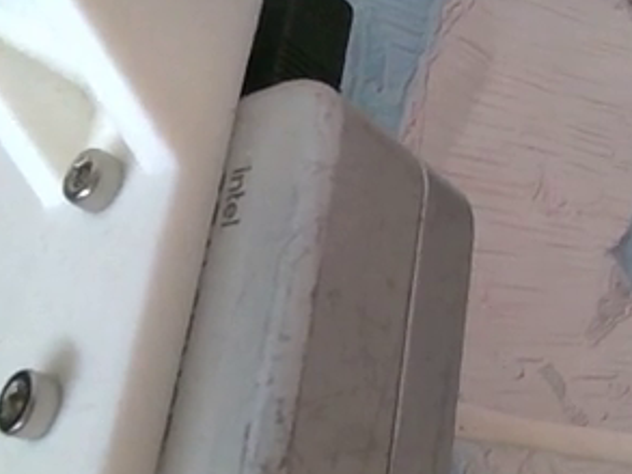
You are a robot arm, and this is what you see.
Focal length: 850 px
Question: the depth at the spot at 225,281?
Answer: The camera is 6.7 centimeters from the spot at 225,281.

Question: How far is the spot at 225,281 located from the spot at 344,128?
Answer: That's roughly 1.6 centimeters.

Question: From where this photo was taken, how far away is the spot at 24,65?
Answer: The camera is 7.8 centimeters from the spot at 24,65.

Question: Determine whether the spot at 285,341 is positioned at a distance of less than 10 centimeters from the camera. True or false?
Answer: true

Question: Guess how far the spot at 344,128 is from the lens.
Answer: I'd estimate 7.0 centimeters.

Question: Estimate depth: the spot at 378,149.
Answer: That's 7.3 centimeters.

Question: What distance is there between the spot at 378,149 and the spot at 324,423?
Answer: Looks like 2.4 centimeters.

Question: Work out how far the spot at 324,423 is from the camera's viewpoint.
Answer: 6.5 centimeters or so.

